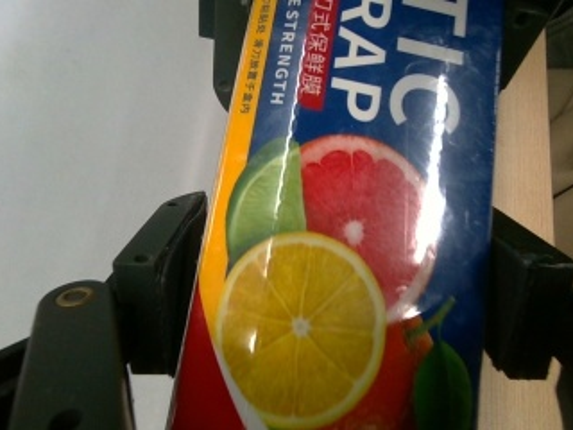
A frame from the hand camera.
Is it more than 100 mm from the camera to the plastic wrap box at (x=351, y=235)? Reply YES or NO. NO
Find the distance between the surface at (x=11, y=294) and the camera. 164 mm
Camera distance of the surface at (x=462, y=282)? 64 mm
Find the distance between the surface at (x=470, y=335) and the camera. 62 mm
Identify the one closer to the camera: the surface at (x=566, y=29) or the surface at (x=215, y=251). the surface at (x=215, y=251)
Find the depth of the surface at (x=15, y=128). 181 mm
